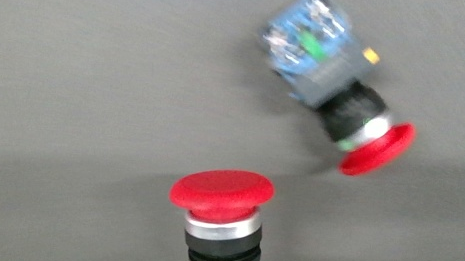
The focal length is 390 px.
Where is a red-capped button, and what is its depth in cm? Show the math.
Position in the image: (222, 195)
Opposite edges: (169, 196), (271, 196)
Apparent size = 271 - 169 = 102 px
Real size ≈ 3.7 cm
Depth = focal length · real size / apparent size = 390 · 3.7 / 102 = 14.1 cm
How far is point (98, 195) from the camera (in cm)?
21.1
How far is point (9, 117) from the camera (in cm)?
20.2
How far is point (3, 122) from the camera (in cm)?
20.2
